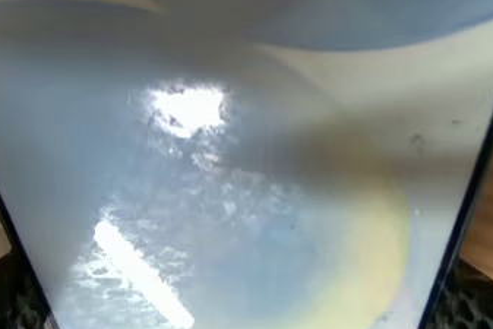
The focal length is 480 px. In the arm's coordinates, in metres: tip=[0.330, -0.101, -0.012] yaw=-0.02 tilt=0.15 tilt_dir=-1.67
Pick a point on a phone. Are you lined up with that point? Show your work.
Phone: at (227, 27)
Where the gripper would land: (237, 275)
Offset right in the picture ≈ -0.002 m
Offset up in the picture ≈ 0.057 m
Picture right, in the arm's axes = (cos(yaw), sin(yaw)) = (cos(-0.02), sin(-0.02)) = (1.000, -0.020)
Picture up, in the arm's axes = (-sin(yaw), cos(yaw)) = (0.020, 1.000)
Move = offset right * picture right + offset up * picture up = -0.002 * (1.000, -0.020) + 0.057 * (0.020, 1.000) = (-0.001, 0.057) m
Target = tip + move = (0.330, -0.101) + (-0.001, 0.057) = (0.329, -0.044) m
Length of the move = sqrt((-0.001)^2 + 0.057^2) = 0.057 m
Lined up (within 0.02 m)? 0.057 >= 0.02, so no
